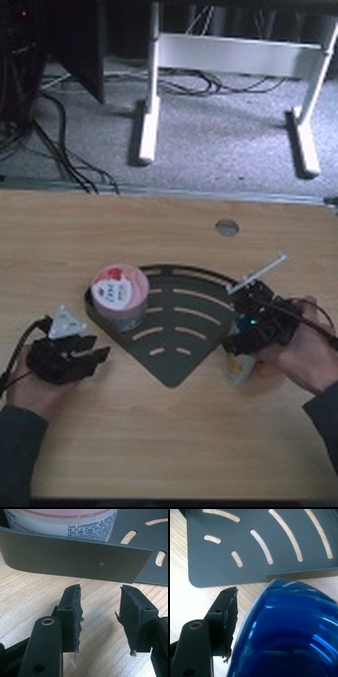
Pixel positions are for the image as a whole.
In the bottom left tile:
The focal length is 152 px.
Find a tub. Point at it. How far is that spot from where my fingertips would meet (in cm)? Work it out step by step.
Where the fingertips would meet: at (100, 601), depth ≈ 11.2 cm
Tub: at (60, 521), depth ≈ 9.4 cm
Ahead = object depth − fingertip depth = 9.4 − 11.2 = -1.8 cm
Right of the fingertips ≈ -2.7 cm
Down from the fingertips ≈ -5.1 cm
Straight-line distance = √(ahead² + right² + down²) = √((-1.8)² + (-2.7)² + (-5.1)²) = 6.0 cm
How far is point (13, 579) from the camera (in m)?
0.126
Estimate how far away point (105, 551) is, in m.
0.107
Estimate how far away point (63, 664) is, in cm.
9.7
